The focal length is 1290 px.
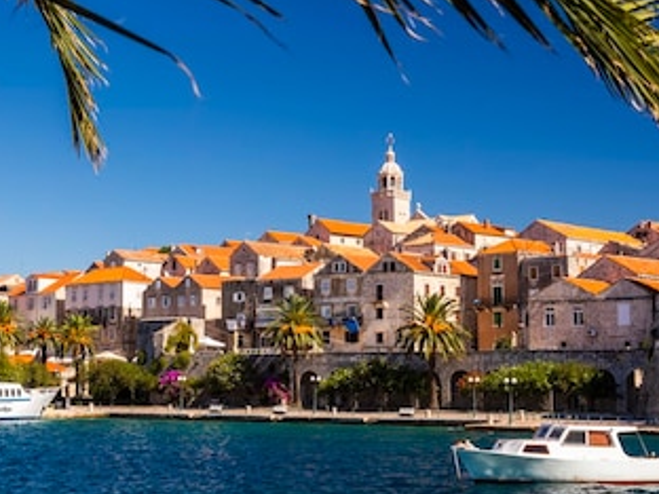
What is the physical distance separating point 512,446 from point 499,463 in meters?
0.69

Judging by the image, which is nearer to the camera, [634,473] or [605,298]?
[634,473]

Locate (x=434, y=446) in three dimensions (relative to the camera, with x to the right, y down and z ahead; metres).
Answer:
(4.55, 8.73, 57.15)

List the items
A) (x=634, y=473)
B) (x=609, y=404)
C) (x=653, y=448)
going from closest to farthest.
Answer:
(x=634, y=473) → (x=653, y=448) → (x=609, y=404)

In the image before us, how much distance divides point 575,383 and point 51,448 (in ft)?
93.6

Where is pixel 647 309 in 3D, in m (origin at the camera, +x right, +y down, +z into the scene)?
(17.18, 3.35, 71.17)

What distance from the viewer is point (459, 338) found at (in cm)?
7658

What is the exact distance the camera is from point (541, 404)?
239ft

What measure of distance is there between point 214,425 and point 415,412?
11789 mm

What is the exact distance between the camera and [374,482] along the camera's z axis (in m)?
41.1

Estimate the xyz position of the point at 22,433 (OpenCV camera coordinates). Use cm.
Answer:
(-1693, 1030, 7036)

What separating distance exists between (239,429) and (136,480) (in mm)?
28232

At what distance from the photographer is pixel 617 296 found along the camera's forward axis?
7263 cm

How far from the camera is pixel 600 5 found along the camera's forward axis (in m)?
2.89

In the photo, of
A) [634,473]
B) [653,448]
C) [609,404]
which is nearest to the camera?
[634,473]

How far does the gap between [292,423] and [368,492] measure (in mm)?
38000

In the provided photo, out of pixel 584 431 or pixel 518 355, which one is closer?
pixel 584 431

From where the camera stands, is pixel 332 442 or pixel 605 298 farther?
pixel 605 298

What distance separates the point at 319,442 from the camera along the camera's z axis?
60.2 m

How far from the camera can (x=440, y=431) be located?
221 ft

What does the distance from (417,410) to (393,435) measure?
527 inches

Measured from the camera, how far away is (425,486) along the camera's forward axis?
40.0 m

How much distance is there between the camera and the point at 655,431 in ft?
205
